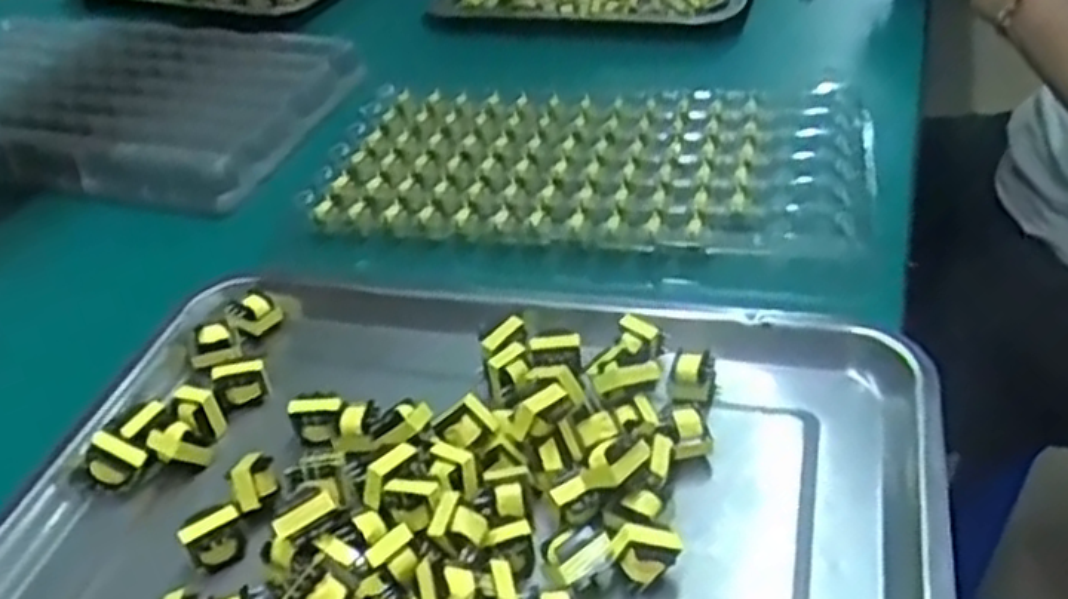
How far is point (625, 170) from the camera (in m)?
0.647
